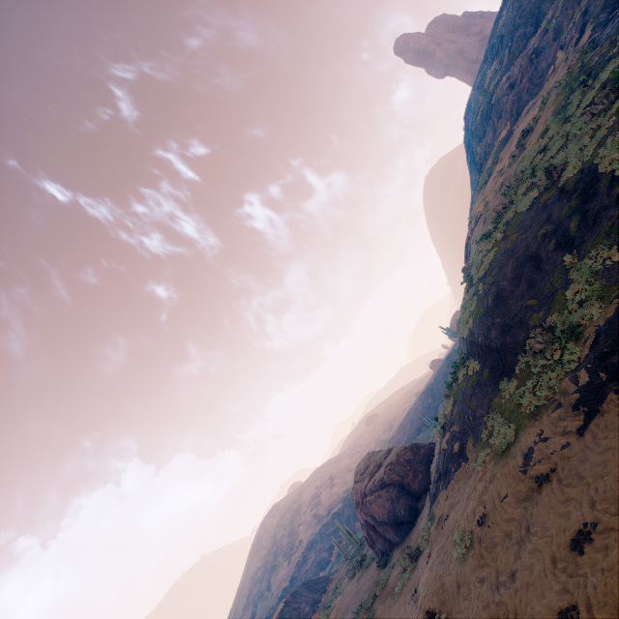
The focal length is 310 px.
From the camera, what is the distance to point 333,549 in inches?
2216

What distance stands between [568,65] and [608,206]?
67.3 ft

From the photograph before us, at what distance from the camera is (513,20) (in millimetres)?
36594

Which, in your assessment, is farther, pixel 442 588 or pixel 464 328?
pixel 464 328

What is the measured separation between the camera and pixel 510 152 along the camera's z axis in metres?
26.8

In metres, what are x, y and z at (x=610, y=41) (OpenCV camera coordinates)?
(15.57, -13.88, 16.00)

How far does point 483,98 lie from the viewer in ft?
139

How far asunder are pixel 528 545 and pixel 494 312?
30.7 ft

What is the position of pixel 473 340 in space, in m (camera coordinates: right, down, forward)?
(8.12, 1.56, 15.33)

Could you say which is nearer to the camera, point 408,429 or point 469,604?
point 469,604

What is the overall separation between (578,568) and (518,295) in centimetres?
993

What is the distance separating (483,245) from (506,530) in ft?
48.6

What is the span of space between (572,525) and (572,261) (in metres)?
8.49

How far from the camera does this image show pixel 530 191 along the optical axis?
1539cm

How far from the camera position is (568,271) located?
11.1 metres

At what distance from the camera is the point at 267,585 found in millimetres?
63000

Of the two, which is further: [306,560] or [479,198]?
[306,560]

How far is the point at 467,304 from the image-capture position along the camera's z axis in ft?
57.8

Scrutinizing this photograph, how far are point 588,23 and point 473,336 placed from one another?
2645 cm

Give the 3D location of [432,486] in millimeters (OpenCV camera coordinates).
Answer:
(6387, 9193, 16031)

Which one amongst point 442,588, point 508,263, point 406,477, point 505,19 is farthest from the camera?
point 505,19

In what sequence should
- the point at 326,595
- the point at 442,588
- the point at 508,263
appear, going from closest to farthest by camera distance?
the point at 442,588 < the point at 508,263 < the point at 326,595

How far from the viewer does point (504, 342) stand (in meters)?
13.1
